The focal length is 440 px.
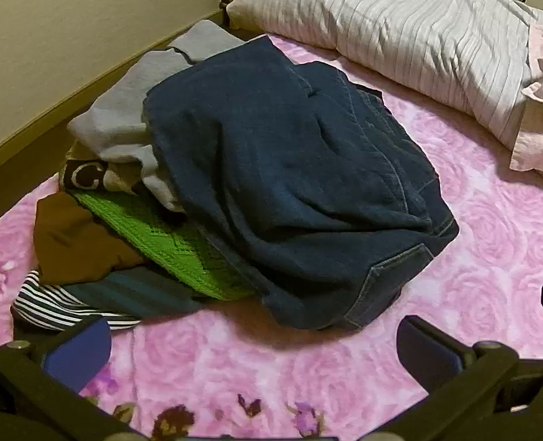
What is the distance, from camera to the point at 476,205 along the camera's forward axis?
653 millimetres

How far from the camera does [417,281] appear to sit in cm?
56.9

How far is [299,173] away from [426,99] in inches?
18.24

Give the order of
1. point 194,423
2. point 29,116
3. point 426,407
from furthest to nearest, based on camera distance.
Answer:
1. point 29,116
2. point 194,423
3. point 426,407

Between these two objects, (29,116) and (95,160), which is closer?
(95,160)

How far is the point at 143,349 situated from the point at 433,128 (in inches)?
23.64

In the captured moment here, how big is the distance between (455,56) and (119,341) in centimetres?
68.1

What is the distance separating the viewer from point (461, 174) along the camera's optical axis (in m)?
0.69

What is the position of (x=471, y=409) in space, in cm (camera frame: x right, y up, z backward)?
(3.8, -3.6, -7.2)

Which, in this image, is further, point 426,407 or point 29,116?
point 29,116

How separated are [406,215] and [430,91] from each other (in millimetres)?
399

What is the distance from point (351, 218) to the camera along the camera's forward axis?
444mm

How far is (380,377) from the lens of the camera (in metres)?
0.48

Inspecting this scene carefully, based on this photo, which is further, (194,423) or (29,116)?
(29,116)

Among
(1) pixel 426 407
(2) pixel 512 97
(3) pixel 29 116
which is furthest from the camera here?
(3) pixel 29 116

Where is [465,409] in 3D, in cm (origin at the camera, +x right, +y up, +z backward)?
(3.7, -3.5, -7.1)

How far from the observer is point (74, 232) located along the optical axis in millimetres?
502

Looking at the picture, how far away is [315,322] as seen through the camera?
46.0 centimetres

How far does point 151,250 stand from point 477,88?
0.58m

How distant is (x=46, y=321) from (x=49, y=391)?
0.44 m

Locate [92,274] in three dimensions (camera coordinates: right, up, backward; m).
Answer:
(-0.207, -0.062, -0.479)

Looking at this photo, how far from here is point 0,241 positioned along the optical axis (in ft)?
1.75

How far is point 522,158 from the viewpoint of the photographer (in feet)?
2.13
